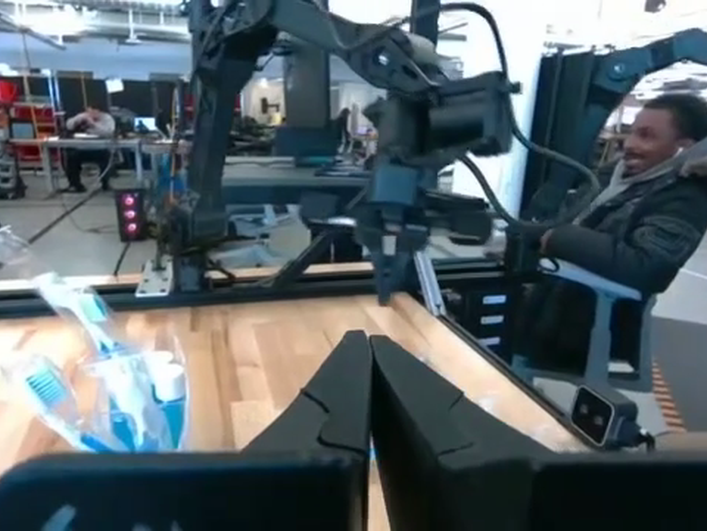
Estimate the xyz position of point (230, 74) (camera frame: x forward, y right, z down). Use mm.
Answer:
(595, -157, -241)

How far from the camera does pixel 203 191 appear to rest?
26.07 inches

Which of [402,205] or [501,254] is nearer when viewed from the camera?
[402,205]

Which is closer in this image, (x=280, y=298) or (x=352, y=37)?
(x=352, y=37)

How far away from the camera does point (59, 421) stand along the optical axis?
256 millimetres

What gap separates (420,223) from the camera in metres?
0.462

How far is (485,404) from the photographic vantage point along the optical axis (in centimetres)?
51.4

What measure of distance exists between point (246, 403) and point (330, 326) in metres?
0.205

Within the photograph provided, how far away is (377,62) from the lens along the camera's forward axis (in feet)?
1.446

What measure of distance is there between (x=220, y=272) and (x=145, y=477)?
75.2cm

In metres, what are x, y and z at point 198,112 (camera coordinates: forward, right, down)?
(0.615, -0.205, -0.200)

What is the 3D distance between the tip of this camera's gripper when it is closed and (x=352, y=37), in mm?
421

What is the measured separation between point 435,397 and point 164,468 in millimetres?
48

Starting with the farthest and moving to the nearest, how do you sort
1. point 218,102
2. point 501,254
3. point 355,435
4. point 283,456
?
point 501,254 > point 218,102 > point 355,435 > point 283,456

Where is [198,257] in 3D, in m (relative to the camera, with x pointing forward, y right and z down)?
(0.719, -0.240, -0.012)

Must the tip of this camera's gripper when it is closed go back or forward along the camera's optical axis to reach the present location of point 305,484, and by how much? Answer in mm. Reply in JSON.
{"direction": "back", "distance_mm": 75}

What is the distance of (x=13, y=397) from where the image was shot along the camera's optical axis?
0.467 m

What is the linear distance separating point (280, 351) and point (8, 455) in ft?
0.976

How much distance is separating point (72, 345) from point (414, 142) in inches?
18.82

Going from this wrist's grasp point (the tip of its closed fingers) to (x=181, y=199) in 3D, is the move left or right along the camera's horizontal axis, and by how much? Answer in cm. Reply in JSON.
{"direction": "left", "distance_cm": 24.9}

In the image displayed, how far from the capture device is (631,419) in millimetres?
430

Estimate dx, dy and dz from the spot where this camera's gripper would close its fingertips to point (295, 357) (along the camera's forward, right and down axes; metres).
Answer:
(0.477, -0.076, 0.094)

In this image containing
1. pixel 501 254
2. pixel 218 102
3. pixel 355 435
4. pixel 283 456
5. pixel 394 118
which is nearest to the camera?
pixel 283 456

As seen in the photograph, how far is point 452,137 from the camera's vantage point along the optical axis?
1.393 feet

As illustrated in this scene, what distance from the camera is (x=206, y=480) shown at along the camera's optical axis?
0.034m

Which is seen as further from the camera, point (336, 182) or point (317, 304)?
point (336, 182)

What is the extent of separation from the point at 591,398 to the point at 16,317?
715mm
